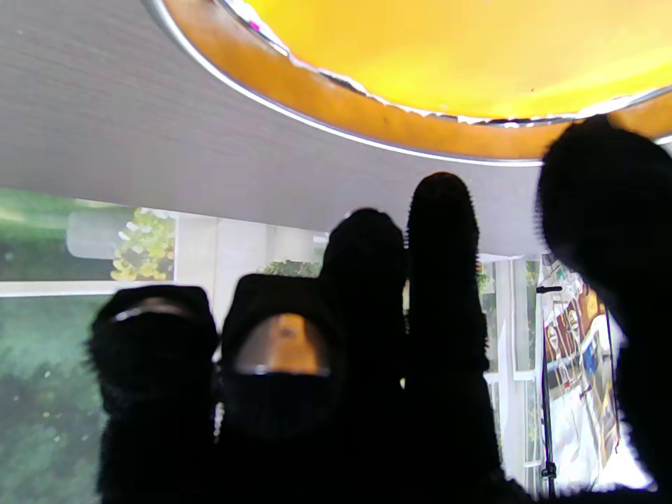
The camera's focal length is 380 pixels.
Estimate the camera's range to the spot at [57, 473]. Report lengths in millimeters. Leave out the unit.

322

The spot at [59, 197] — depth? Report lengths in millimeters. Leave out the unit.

326

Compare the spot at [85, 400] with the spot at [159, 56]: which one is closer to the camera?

spot at [159, 56]

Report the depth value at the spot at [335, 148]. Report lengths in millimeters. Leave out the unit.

222

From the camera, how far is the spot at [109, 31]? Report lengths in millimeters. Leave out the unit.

118

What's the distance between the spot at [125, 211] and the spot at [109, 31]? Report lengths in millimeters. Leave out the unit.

285

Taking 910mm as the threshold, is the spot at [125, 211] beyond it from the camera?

No.

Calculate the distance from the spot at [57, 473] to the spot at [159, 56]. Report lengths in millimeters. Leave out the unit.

370

